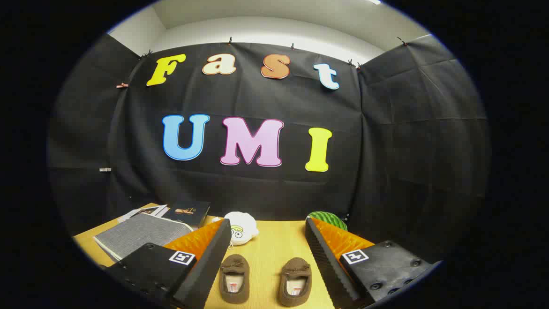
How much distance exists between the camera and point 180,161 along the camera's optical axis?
2.757ft

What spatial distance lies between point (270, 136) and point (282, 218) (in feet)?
1.999

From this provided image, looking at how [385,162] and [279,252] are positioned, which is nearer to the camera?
[279,252]

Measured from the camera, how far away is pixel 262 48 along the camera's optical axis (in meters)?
0.914

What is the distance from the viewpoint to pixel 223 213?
0.874 meters

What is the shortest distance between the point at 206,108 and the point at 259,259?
3.147 ft

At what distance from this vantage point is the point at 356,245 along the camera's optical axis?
7.5 cm

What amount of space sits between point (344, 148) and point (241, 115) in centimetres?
73.8

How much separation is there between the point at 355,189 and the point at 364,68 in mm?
1175

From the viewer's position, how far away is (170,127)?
2.718ft

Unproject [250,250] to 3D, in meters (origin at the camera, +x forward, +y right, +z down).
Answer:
(0.484, -0.093, 0.426)

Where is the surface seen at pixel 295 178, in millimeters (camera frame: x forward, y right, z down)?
(946, 129, 171)

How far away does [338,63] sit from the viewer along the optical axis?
101.9 cm

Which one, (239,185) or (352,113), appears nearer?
(239,185)

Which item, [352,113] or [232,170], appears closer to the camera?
[232,170]

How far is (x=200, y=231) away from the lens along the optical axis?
4.00 inches

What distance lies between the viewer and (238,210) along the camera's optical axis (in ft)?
2.913
